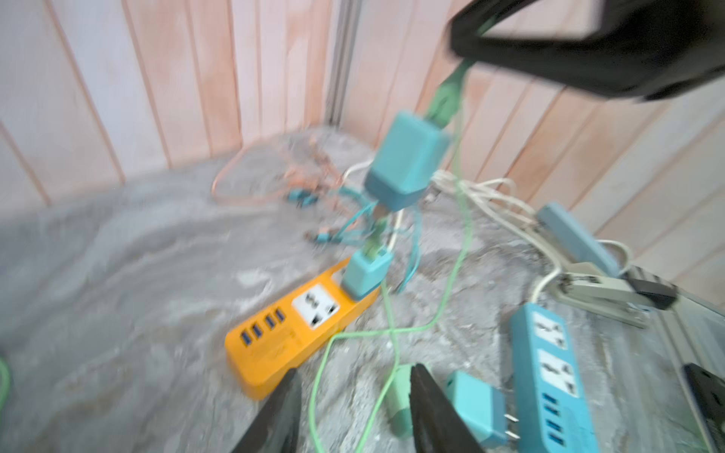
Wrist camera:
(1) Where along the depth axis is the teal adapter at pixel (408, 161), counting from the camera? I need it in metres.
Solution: I'd say 0.140 metres.
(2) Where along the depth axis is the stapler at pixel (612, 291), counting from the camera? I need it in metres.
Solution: I'd say 0.345 metres.
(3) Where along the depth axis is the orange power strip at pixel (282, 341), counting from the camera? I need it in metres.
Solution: I'd say 0.207 metres.
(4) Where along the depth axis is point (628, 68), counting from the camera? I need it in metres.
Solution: I'd say 0.087 metres.
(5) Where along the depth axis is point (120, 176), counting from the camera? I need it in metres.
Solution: I'd say 0.349 metres.
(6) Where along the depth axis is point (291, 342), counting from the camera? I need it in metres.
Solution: I'd say 0.209 metres.
